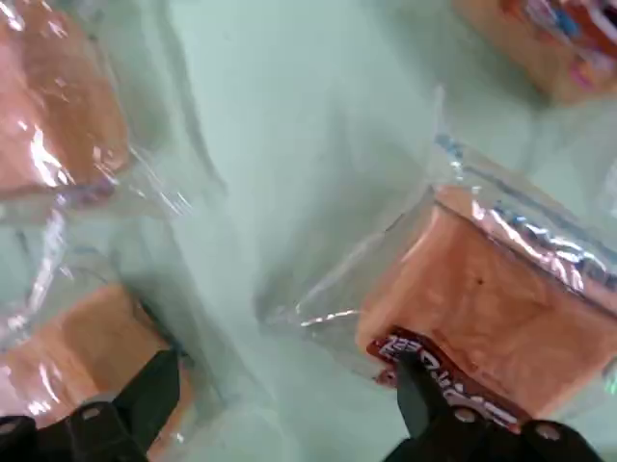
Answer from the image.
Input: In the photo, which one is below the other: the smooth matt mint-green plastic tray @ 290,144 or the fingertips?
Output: the fingertips
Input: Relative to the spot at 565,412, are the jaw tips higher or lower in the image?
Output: higher
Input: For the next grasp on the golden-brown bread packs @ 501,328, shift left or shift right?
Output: right
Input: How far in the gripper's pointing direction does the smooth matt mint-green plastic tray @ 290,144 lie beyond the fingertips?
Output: around 2.8 cm
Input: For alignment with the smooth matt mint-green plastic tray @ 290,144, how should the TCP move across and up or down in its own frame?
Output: left by 0.1 cm; up by 9.0 cm
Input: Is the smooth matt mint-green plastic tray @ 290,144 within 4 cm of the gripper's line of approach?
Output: no
